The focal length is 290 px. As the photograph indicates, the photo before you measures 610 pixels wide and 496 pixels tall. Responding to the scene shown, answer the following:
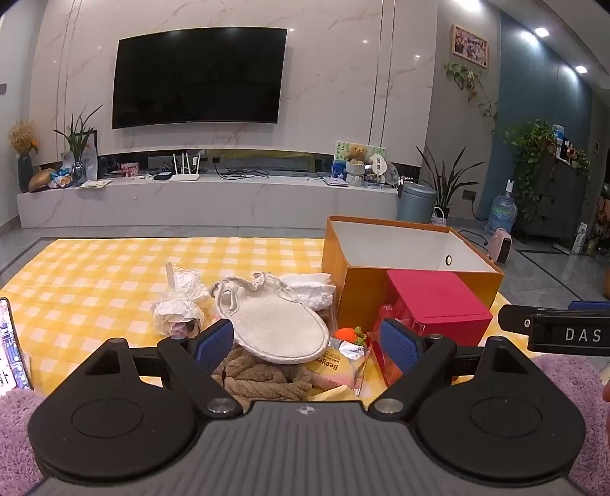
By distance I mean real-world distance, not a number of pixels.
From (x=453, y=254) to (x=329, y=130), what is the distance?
158.0 cm

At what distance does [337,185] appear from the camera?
6.095ft

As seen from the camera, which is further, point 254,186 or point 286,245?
point 254,186

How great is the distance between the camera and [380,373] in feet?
1.136

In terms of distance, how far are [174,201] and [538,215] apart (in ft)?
10.378

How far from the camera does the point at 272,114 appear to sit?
1.672 metres

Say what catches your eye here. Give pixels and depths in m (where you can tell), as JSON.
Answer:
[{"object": "brown rope", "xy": [263, 376]}, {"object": "white mitt", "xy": [273, 329], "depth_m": 0.318}]

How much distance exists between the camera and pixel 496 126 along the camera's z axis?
1.945 meters

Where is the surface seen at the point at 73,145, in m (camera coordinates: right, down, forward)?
(-1.686, -0.788, 1.424)

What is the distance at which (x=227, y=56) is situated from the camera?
1.440 metres

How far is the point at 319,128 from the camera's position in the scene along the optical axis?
1857 mm

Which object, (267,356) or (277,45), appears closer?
(267,356)

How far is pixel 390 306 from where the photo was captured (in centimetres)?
38.4

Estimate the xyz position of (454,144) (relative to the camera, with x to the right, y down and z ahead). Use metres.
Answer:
(1.237, -0.922, 2.017)

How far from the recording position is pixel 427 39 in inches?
62.39

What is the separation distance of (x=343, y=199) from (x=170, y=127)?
1312mm

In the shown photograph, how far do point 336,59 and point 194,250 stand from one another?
1756 mm
